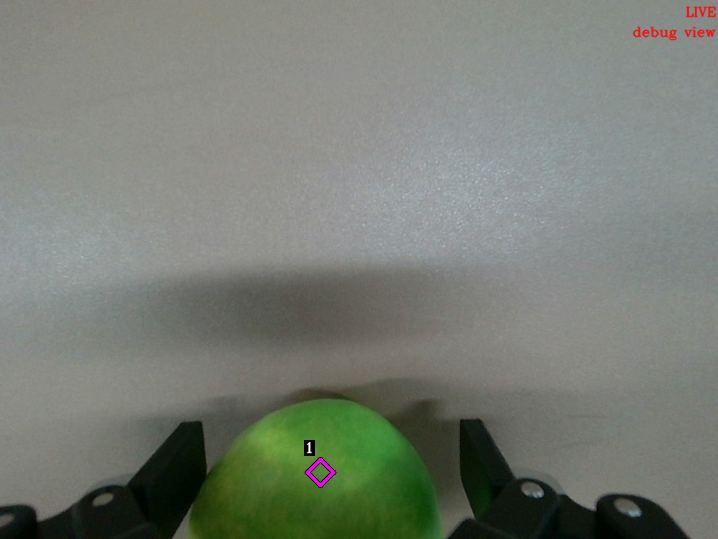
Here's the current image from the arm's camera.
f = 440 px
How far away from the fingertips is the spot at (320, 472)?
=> 1.6 inches
